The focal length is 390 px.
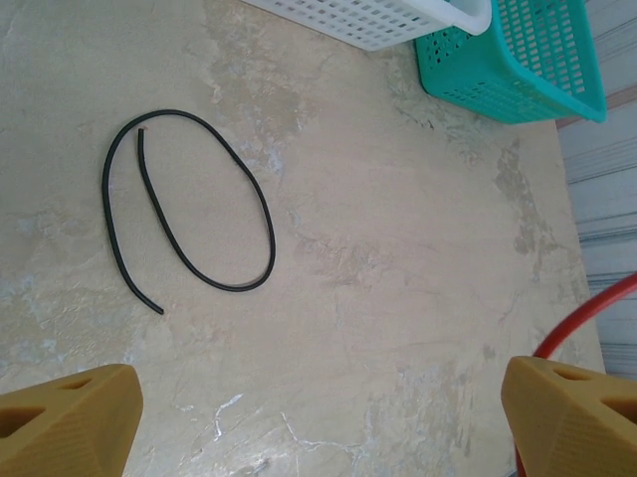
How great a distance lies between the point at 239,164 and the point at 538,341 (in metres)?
0.437

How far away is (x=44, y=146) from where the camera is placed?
7.99 inches

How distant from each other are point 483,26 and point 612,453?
1.083ft

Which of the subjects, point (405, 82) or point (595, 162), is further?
point (595, 162)

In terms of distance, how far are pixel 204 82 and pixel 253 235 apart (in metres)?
0.111

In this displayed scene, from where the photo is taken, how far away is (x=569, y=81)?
495mm

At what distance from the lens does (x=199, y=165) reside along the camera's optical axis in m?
0.254

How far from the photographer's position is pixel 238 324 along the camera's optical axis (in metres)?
0.250

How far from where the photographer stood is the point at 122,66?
23.5cm

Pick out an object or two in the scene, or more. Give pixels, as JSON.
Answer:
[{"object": "black cable", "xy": [270, 225]}]

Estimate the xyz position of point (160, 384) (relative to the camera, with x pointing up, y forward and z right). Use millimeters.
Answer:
(-83, 216, -86)

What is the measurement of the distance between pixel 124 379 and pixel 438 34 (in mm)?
422

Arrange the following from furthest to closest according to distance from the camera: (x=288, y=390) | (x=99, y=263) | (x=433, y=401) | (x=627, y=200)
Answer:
(x=627, y=200) > (x=433, y=401) > (x=288, y=390) > (x=99, y=263)

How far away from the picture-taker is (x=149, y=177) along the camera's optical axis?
0.764 feet

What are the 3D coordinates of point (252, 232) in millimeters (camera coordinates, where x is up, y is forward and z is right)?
(3, 268, -43)

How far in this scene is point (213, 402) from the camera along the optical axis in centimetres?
23.2

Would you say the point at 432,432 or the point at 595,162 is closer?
the point at 432,432

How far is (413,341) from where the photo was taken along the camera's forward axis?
34.7 cm
